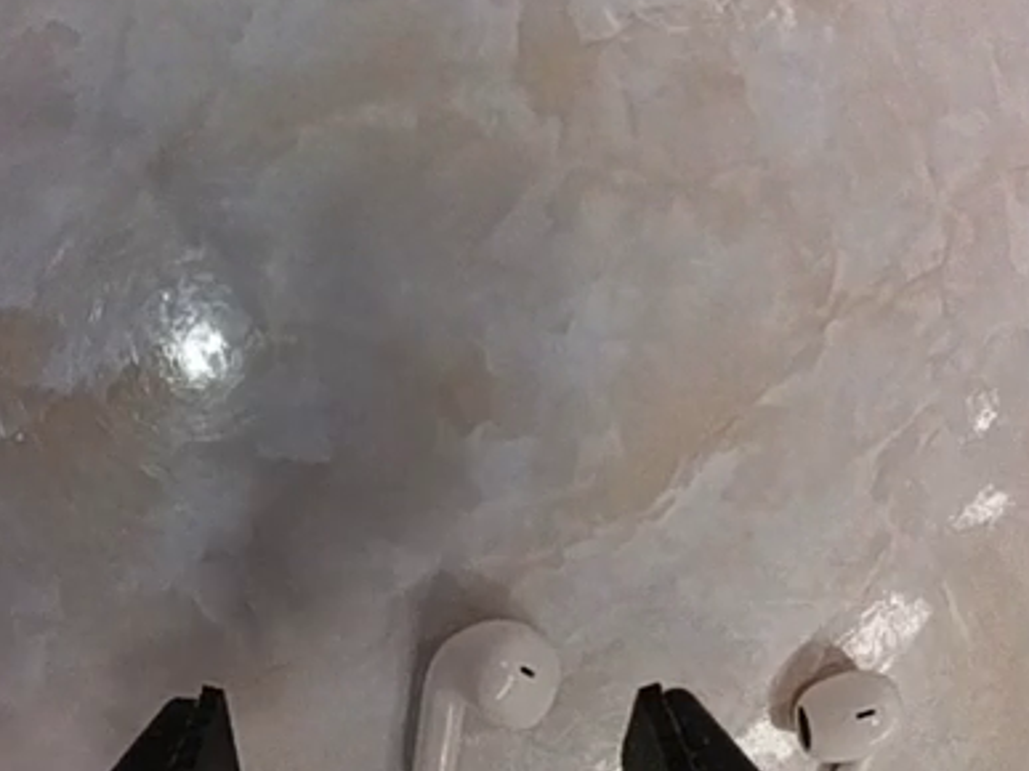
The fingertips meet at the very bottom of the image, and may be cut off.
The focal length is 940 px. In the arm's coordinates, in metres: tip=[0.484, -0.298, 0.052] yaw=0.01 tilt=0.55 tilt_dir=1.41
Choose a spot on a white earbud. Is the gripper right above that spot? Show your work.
White earbud: pixel (501, 668)
Going straight down, the gripper lands at: (401, 637)
Offset right in the picture ≈ 0.015 m
Offset up in the picture ≈ -0.006 m
Picture right, in the arm's axes = (cos(yaw), sin(yaw)) = (cos(0.01), sin(0.01)) = (1.000, 0.010)
Picture up, in the arm's axes = (-sin(yaw), cos(yaw)) = (-0.010, 1.000)
Move = offset right × picture right + offset up × picture up = 0.015 × (1.000, 0.010) + (-0.006) × (-0.010, 1.000) = (0.015, -0.006) m
New position = tip + move = (0.484, -0.298) + (0.015, -0.006) = (0.499, -0.304) m
Length of the move = √(0.015² + (-0.006)²) = 0.016 m
Lined up (within 0.02 m)? 0.016 < 0.02, so yes
